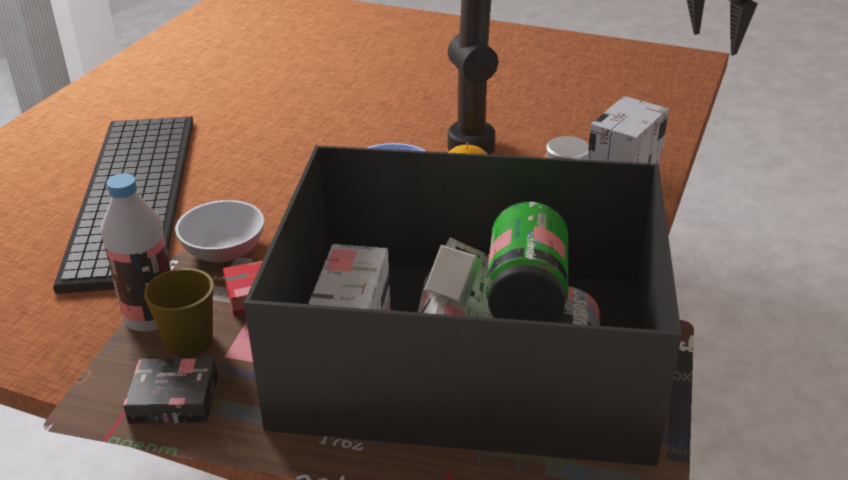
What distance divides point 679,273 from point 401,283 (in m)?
1.409

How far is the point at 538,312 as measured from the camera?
0.974 m

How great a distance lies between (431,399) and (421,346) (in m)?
0.068

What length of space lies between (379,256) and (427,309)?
8.3cm

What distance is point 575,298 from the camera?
40.67 inches

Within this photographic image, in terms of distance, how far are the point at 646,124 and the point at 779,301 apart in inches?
51.75

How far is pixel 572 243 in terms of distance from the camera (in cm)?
116.3

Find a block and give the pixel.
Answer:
(453, 275)

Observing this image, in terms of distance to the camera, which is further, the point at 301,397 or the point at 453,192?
the point at 453,192

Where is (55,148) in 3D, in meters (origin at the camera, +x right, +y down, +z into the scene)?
(-0.572, -0.142, 1.486)

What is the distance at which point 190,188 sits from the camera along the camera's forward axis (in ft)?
4.540

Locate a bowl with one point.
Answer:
(220, 230)

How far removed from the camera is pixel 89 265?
3.948 feet

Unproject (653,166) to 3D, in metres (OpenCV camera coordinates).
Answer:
(0.261, -0.084, 1.088)

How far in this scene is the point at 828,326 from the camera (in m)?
2.248

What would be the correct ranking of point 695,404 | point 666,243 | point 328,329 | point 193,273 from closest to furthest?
point 328,329
point 666,243
point 193,273
point 695,404

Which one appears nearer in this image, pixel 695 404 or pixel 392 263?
pixel 392 263

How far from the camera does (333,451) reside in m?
0.966

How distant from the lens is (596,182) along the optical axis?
1.110m
